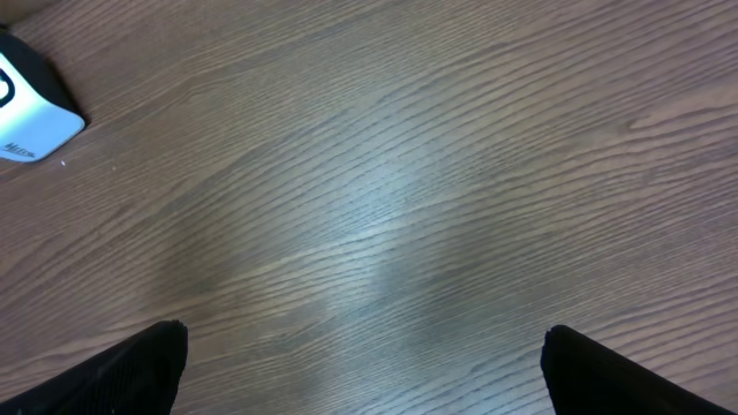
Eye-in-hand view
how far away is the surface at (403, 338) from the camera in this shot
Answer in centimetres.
37.0

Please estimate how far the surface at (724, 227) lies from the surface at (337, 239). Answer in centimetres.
35.9

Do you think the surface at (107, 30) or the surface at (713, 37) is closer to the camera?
surface at (713, 37)

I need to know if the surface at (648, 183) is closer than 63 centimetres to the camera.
Yes.

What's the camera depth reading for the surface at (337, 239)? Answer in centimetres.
38.1

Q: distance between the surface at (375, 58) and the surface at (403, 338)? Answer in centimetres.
28.4

